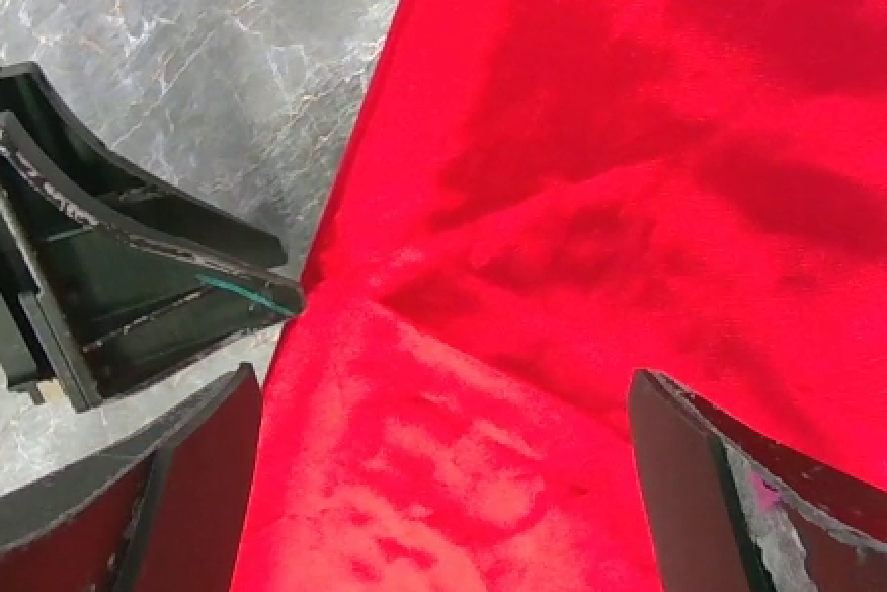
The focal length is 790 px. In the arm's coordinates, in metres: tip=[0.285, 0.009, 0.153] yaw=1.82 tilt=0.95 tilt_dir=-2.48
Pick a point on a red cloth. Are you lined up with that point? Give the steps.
Red cloth: at (675, 134)
Spot straight below the gripper: (644, 332)
Gap right in the picture ≈ 0.012 m
Gap up in the picture ≈ 0.066 m
Picture right, in the arm's axes = (cos(yaw), sin(yaw)) = (cos(1.82), sin(1.82)) = (-0.247, 0.969)
Picture up, in the arm's axes = (-sin(yaw), cos(yaw)) = (-0.969, -0.247)
Move = gap right × picture right + gap up × picture up = 0.012 × (-0.247, 0.969) + 0.066 × (-0.969, -0.247) = (-0.067, -0.005) m
New position = tip + move = (0.285, 0.009) + (-0.067, -0.005) = (0.218, 0.004) m
Length of the move = √((-0.067)² + (-0.005)²) = 0.067 m
Lined up (within 0.02 m)? 0.067 ≥ 0.02, so no
